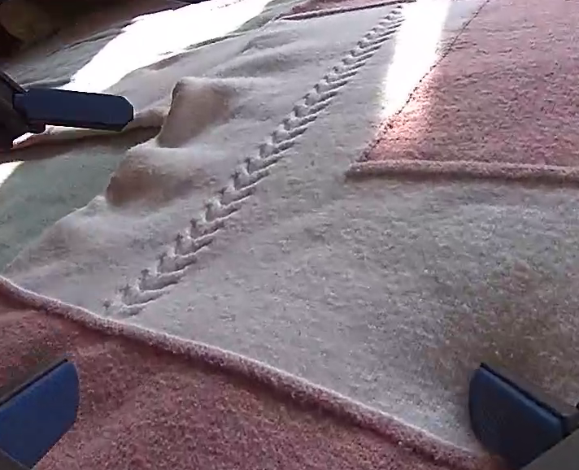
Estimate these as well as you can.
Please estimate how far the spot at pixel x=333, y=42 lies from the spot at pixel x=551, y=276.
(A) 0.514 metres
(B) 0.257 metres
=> (B)
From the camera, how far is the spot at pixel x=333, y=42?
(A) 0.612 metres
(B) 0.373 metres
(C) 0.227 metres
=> (B)
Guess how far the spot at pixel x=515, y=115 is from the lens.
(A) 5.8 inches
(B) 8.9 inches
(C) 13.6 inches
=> (B)
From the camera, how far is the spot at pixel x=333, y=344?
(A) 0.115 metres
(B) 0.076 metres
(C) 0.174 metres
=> (C)
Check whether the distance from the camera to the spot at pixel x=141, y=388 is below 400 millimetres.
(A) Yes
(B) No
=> (A)
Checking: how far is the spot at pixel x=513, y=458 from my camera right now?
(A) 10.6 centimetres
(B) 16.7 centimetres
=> (A)
